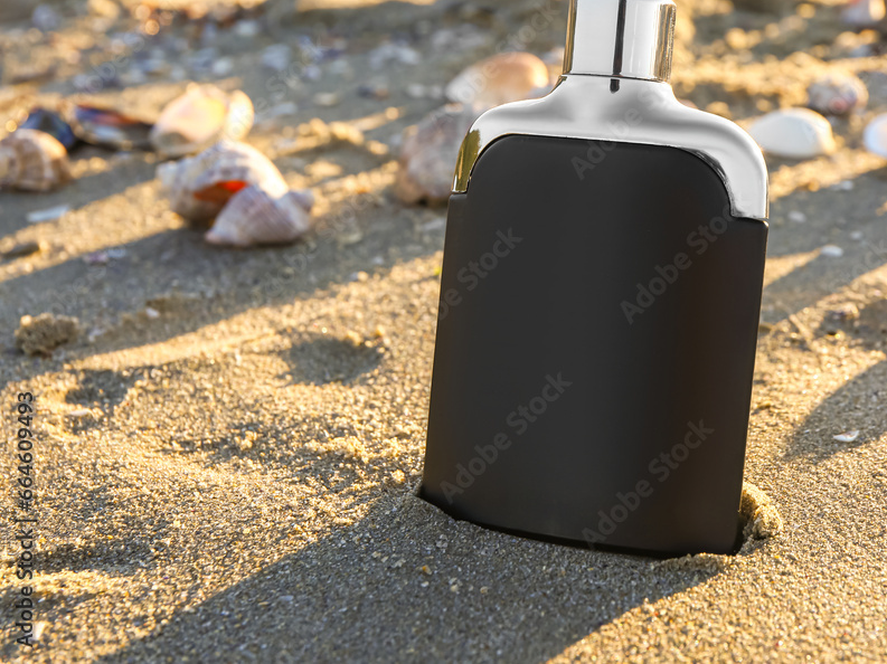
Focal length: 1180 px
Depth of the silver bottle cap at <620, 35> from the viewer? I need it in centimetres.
I'd estimate 27.2 cm.

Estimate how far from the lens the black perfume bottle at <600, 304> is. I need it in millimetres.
Roughly 277 mm.

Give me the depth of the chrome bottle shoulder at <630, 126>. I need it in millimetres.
Its depth is about 271 mm.

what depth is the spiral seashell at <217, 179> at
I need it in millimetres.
Its depth is about 515 mm.

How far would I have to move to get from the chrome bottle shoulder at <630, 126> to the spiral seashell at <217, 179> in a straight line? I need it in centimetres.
Somewhere around 29.5 cm.

